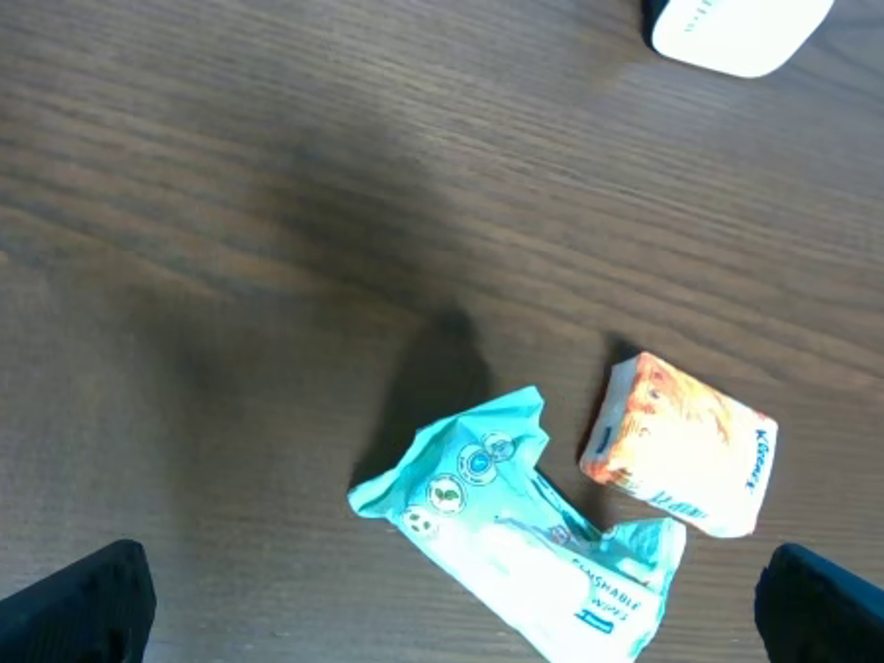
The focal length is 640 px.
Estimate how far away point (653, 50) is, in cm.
35.6
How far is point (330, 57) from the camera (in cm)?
29.0
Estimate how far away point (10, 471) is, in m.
0.208
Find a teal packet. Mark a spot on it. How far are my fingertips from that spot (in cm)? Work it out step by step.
Where the fingertips would meet: at (446, 580), depth: about 9.5 cm
Teal packet: at (571, 579), depth: about 21.1 cm
Forward = object depth - fingertip depth = 21.1 - 9.5 = 11.6 cm
Right of the fingertips: about 4.0 cm
Down from the fingertips: about 4.1 cm
Distance = sqrt(forward^2 + right^2 + down^2) = sqrt(11.6^2 + 4.0^2 + 4.1^2) = 12.9 cm
